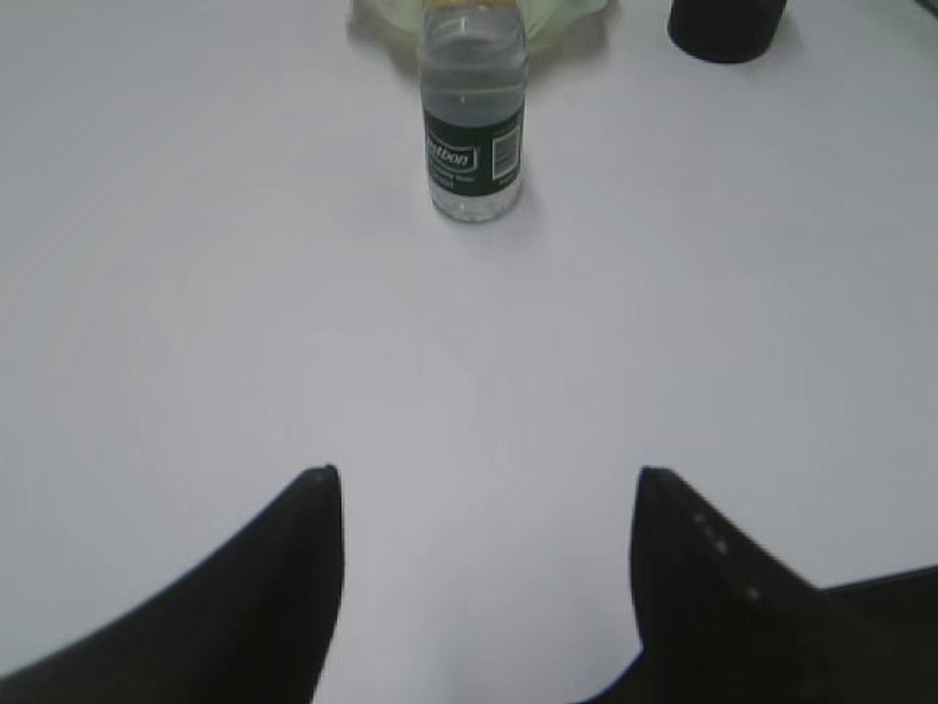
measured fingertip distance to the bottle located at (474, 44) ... 29.0 cm
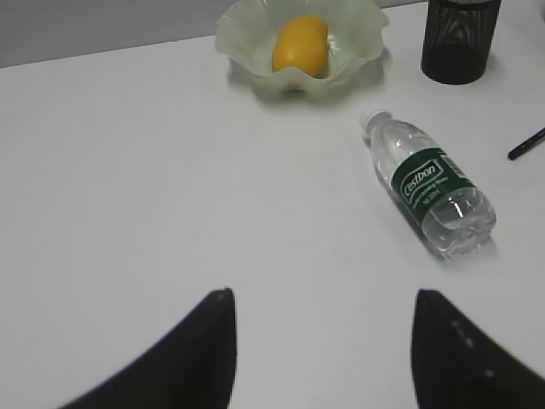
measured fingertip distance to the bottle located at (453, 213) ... 29.7 cm
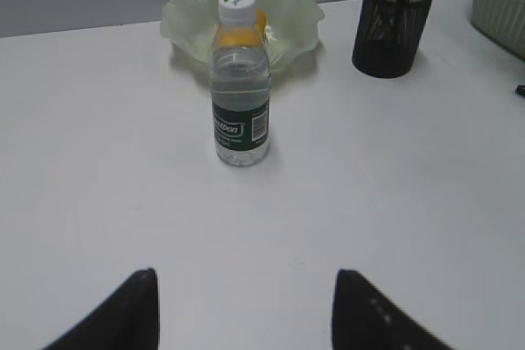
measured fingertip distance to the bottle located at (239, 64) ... 30.6 cm
